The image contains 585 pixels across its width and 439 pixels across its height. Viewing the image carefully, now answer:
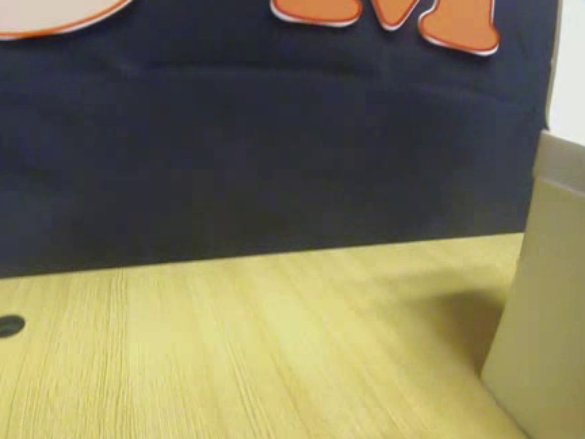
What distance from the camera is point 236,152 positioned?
525 millimetres

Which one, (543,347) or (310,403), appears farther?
(310,403)

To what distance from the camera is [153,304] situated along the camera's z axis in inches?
19.61

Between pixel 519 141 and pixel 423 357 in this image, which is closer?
pixel 423 357

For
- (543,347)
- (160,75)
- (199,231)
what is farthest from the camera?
(199,231)

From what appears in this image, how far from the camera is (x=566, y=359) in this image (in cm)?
28.8

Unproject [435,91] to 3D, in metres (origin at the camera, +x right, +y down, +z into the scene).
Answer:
(0.208, -0.212, 0.579)

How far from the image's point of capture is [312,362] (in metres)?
0.43

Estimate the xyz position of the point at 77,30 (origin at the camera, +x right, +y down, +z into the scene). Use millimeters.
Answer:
(-218, -241, 387)

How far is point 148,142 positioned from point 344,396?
38.1 cm

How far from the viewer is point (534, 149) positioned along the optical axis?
697mm

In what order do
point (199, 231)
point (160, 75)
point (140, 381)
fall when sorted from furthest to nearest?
1. point (199, 231)
2. point (160, 75)
3. point (140, 381)

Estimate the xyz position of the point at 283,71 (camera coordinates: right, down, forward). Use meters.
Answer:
(-0.006, -0.203, 0.494)

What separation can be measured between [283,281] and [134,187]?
9.37 inches

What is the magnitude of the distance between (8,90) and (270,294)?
425mm

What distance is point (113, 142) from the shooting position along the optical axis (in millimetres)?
464

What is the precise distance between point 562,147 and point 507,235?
0.53 meters

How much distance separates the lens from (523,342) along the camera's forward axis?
34.4 centimetres

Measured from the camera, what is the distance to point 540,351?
320 mm

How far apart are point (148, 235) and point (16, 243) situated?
178 mm

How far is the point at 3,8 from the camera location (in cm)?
33.7

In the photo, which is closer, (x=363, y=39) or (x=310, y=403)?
(x=310, y=403)

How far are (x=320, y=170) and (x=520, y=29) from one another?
444 millimetres
